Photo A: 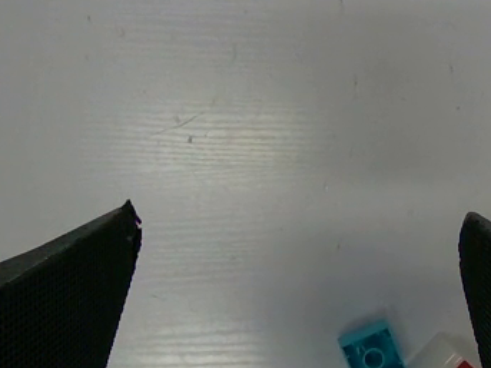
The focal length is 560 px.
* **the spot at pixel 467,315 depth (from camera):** 34.8 cm
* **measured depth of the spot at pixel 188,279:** 36.1 cm
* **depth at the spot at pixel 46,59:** 36.9 cm
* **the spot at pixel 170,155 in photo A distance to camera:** 36.2 cm
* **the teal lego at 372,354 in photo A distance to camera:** 33.8 cm
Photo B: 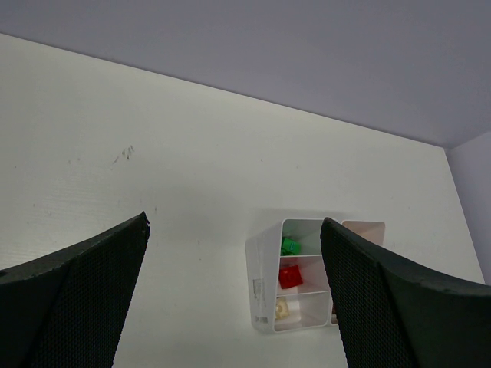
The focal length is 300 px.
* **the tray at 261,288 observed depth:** 44.5 cm
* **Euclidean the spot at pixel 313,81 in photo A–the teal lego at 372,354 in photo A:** 17.4 cm
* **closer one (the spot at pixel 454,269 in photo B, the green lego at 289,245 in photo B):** the green lego at 289,245 in photo B
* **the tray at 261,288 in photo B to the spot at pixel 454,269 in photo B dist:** 54.1 cm
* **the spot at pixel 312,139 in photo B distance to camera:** 66.2 cm
